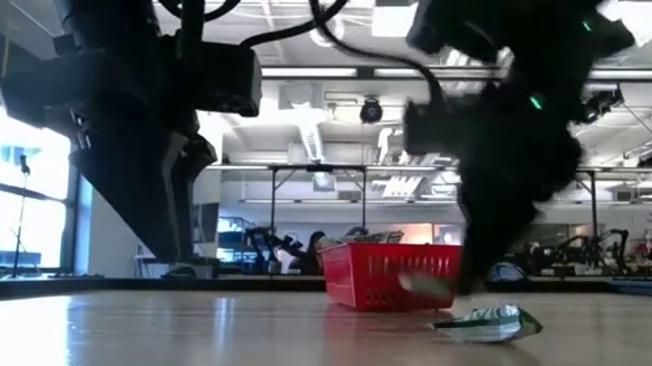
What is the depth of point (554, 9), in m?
0.283
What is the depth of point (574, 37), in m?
0.277
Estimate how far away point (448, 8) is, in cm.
27.1
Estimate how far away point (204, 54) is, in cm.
25.8
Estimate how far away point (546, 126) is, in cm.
21.3
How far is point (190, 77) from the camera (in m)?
0.257
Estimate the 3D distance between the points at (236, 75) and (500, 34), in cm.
17.1
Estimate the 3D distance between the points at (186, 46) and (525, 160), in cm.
20.6
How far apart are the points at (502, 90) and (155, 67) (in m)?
0.220
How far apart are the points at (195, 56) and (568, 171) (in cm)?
21.9
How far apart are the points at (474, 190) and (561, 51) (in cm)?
10.8
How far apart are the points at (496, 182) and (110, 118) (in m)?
0.225
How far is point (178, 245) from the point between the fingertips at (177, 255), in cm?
1.7
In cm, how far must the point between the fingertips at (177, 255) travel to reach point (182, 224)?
2.7
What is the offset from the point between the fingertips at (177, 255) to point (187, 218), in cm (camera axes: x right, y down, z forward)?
0.0, -2.4, 1.8
